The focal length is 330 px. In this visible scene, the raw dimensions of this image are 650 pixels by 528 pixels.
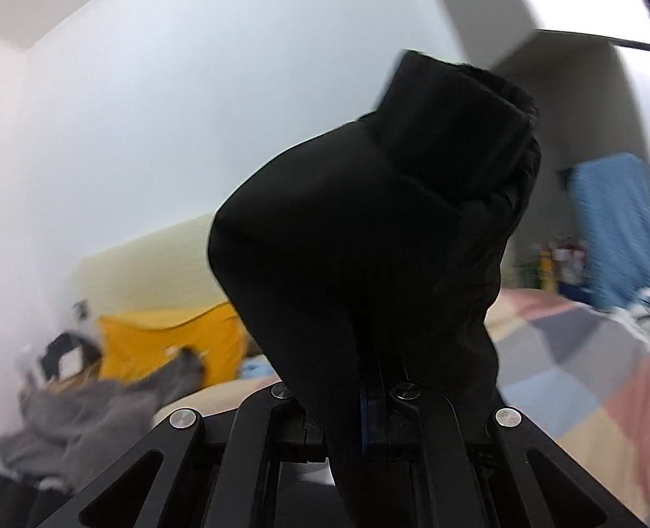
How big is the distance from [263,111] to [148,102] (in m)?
0.538

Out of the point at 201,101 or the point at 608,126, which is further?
the point at 201,101

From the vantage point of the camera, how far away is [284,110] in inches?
43.03

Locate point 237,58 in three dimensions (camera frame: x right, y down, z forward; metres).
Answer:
(-0.357, -0.799, 1.067)

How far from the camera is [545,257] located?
3.267 ft

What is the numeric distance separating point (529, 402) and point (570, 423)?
90mm

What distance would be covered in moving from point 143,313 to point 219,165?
0.625 meters

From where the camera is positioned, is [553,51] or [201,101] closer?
[553,51]

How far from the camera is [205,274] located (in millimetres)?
1099

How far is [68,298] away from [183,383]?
102.9cm

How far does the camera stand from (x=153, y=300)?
1112 mm

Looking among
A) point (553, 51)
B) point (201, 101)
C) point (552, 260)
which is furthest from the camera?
point (201, 101)

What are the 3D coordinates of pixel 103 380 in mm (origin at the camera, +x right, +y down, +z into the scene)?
(-711, 384, 823)

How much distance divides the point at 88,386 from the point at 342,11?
5.318 feet

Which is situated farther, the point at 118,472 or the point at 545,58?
the point at 545,58

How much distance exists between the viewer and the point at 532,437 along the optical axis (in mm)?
55

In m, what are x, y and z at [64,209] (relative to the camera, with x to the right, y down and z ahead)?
(-1.278, -0.236, 1.205)

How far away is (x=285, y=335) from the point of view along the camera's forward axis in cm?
8.1

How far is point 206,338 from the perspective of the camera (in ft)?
3.121

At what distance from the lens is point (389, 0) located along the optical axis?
0.991m

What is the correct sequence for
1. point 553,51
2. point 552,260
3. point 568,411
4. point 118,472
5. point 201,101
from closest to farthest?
point 118,472, point 568,411, point 553,51, point 552,260, point 201,101

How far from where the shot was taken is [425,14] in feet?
3.270

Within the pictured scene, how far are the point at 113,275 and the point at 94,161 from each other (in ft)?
1.775
